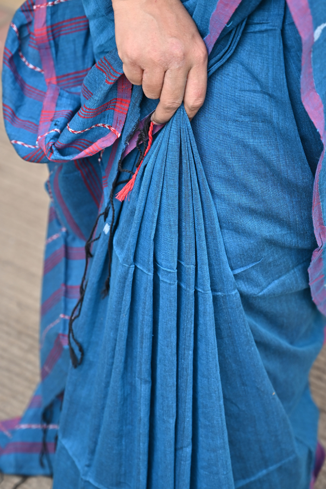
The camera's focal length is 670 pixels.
**Question:** Compared with the point at (281, 207), is the point at (49, 284) farther from the camera?
**Answer:** Yep.

**Question:** Give the depth of the knotted thread at (111, 235) relative to the camera. In centimetres, please. Tell me briefly.
**Answer:** I'd estimate 60.7cm.

**Question:** From where this photo was taken, how far away is the red tassel at (132, 180) (centimetres)? Tell me briefly.
**Answer:** Roughly 57.5cm.

